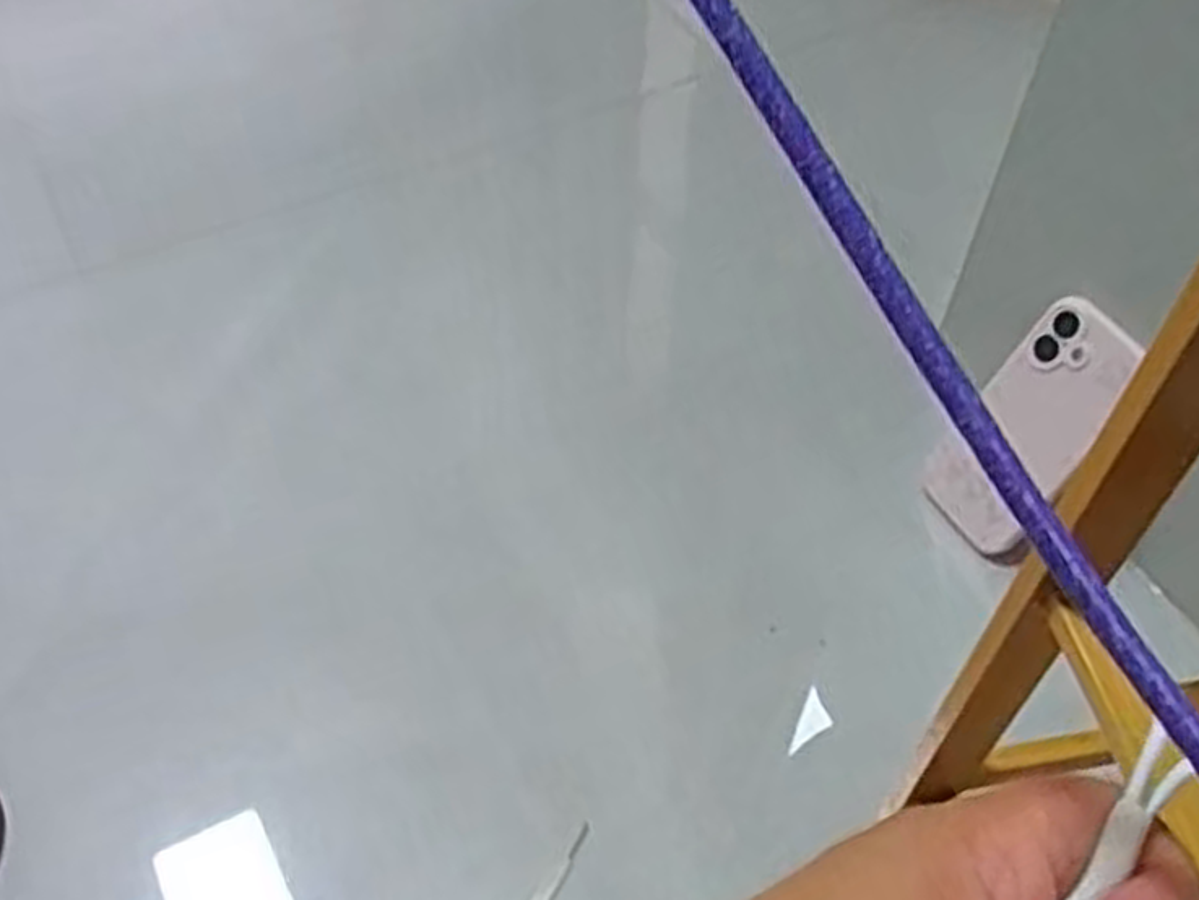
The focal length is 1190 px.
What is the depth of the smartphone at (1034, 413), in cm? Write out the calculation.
Opposite edges: (1104, 313), (958, 534)
Physical size parallel to the image plane ≈ 15.7 cm
Apparent size = √((1104 - 958)² + (534 - 313)²) = 265 px
Distance from the camera = focal length × physical size / apparent size = 1190 × 15.7 / 265 = 70.5 cm
